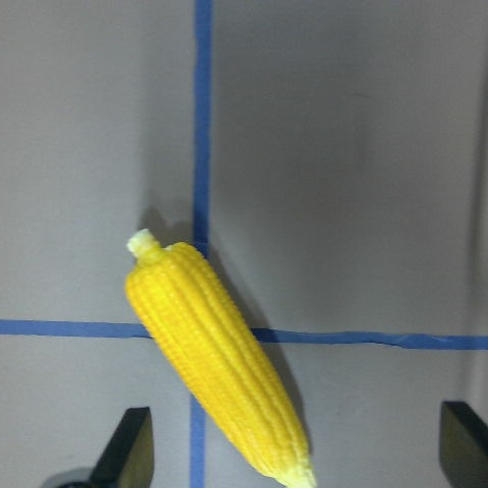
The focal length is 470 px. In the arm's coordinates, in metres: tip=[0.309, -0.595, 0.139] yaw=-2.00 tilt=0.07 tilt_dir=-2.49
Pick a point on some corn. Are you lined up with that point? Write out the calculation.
Corn: pixel (177, 295)
Going straight down, the gripper lands at: (262, 301)
Error right in the picture ≈ -0.049 m
Error up in the picture ≈ 0.017 m
Picture right, in the arm's axes = (cos(yaw), sin(yaw)) = (cos(-2.00), sin(-2.00)) = (-0.416, -0.909)
Picture up, in the arm's axes = (-sin(yaw), cos(yaw)) = (0.909, -0.416)
Move = error right × picture right + error up × picture up = -0.049 × (-0.416, -0.909) + 0.017 × (0.909, -0.416) = (0.036, 0.037) m
Goal = tip + move = (0.309, -0.595) + (0.036, 0.037) = (0.345, -0.558) m
Distance to move = √(0.036² + 0.037²) = 0.052 m
Lined up (within 0.02 m)? 0.052 ≥ 0.02, so no
